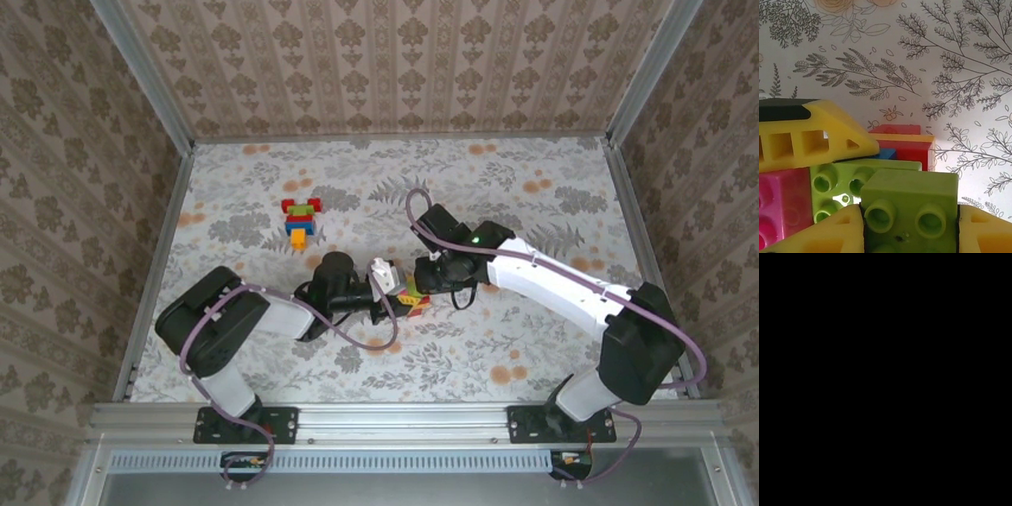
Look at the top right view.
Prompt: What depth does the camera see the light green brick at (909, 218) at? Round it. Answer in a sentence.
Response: The camera is 0.08 m from the light green brick at (909, 218).

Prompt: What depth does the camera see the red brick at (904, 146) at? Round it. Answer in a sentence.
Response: The camera is 0.14 m from the red brick at (904, 146).

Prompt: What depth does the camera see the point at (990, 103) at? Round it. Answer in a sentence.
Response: The camera is 0.19 m from the point at (990, 103).

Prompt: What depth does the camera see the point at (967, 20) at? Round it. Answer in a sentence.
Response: The camera is 0.18 m from the point at (967, 20).

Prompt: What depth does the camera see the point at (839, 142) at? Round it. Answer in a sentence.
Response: The camera is 0.11 m from the point at (839, 142).

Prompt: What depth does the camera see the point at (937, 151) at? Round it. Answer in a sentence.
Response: The camera is 0.21 m from the point at (937, 151).

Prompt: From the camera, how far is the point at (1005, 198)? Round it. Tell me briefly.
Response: 0.20 m or so.

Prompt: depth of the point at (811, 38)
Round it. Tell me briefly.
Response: Roughly 0.22 m.

